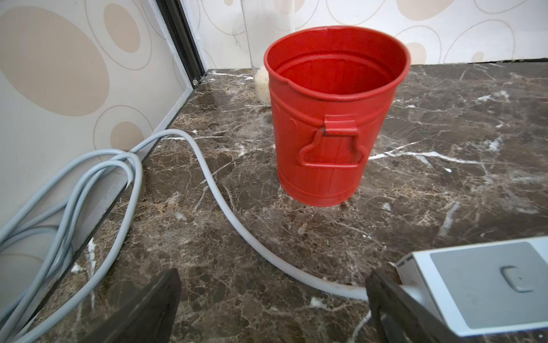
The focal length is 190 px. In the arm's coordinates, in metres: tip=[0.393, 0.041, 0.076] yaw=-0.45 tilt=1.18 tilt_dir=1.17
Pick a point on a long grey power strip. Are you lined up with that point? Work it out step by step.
Long grey power strip: at (480, 286)
Where the gripper would land if lowered straight down: (281, 303)
Offset right in the image ≈ 0.123 m
Offset up in the image ≈ 0.001 m
Image right, in the arm's axes = (cos(yaw), sin(yaw)) = (cos(-0.45), sin(-0.45)) = (0.900, -0.435)
Image up, in the arm's axes = (-sin(yaw), cos(yaw)) = (0.435, 0.900)
Move = offset right · image right + offset up · image up = 0.123 · (0.900, -0.435) + 0.001 · (0.435, 0.900) = (0.111, -0.053) m
New position = tip + move = (0.393, 0.041) + (0.111, -0.053) = (0.504, -0.012) m
Length of the move = √(0.111² + (-0.053)²) = 0.123 m
Lined up (within 0.02 m)? 0.123 ≥ 0.02, so no
